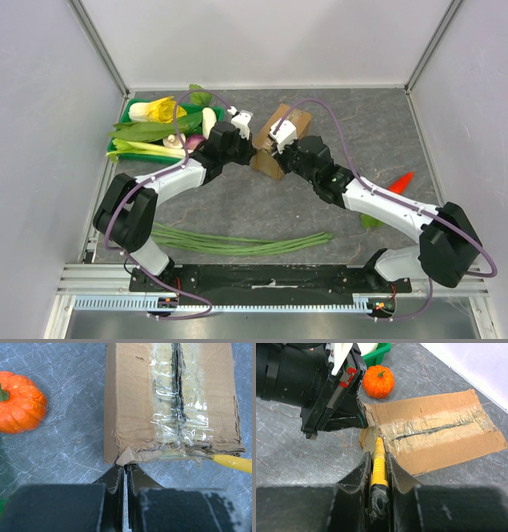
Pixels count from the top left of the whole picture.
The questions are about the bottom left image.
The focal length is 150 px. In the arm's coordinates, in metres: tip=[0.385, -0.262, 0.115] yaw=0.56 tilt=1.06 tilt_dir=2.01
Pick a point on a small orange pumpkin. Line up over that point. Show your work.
Small orange pumpkin: at (21, 402)
Where the gripper would land: (126, 457)
Error right in the picture ≈ -0.117 m
Error up in the picture ≈ 0.068 m
Picture right, in the arm's axes = (cos(yaw), sin(yaw)) = (cos(0.56), sin(0.56)) = (0.847, 0.531)
Picture up, in the arm's axes = (-sin(yaw), cos(yaw)) = (-0.531, 0.847)
Move = error right × picture right + error up × picture up = -0.117 × (0.847, 0.531) + 0.068 × (-0.531, 0.847) = (-0.135, -0.005) m
New position = tip + move = (0.385, -0.262) + (-0.135, -0.005) = (0.250, -0.267) m
Distance to move = √((-0.135)² + (-0.005)²) = 0.135 m
Lined up to begin with (within 0.02 m)? 0.135 ≥ 0.02, so no
